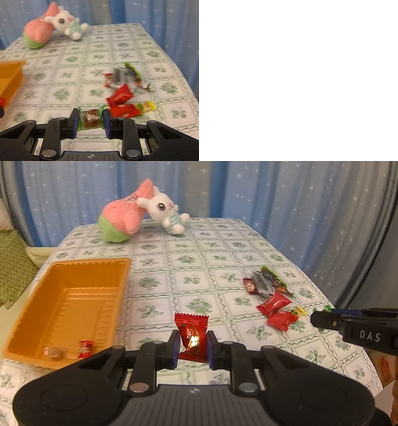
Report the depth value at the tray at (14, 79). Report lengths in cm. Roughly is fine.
40
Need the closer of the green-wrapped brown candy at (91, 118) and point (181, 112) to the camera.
green-wrapped brown candy at (91, 118)
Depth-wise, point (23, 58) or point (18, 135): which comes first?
point (18, 135)
